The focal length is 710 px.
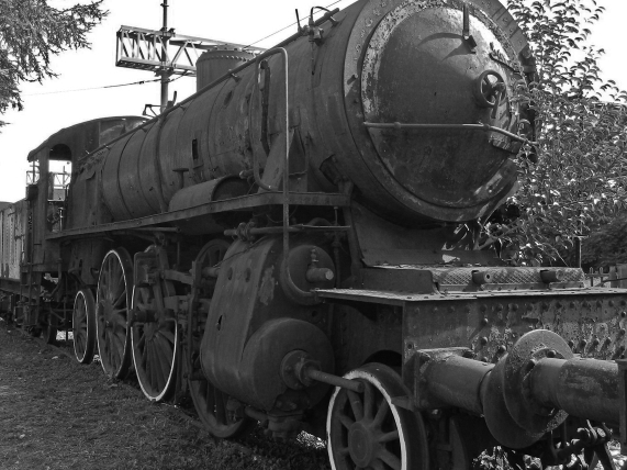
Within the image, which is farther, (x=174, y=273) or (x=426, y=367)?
(x=174, y=273)

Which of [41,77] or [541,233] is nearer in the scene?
[541,233]

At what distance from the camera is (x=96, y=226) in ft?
28.6

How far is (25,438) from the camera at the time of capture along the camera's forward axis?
5919mm

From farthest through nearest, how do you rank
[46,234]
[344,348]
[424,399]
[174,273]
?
[46,234] → [174,273] → [344,348] → [424,399]

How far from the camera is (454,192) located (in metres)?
4.91

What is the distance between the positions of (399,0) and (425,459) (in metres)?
2.90

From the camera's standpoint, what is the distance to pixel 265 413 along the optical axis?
15.7 feet

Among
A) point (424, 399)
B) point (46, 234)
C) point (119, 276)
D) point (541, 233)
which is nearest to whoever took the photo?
point (424, 399)

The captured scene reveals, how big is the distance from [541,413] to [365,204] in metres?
2.00

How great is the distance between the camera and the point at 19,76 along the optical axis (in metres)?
14.6

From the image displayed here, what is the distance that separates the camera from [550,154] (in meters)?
5.52

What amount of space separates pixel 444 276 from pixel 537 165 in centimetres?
181

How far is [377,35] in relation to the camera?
459cm

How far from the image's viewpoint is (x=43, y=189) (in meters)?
11.4

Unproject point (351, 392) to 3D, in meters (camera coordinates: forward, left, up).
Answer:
(4.22, -0.23, -0.93)

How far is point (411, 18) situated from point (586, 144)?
76.9 inches

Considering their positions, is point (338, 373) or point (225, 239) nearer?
point (338, 373)

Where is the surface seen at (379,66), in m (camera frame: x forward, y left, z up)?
(4.60, -0.43, 1.10)

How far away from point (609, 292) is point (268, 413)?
2.27m

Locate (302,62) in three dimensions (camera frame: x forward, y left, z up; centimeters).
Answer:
(511, 8, 126)

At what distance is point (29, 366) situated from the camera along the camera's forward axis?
9.58 meters

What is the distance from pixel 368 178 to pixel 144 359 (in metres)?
4.16
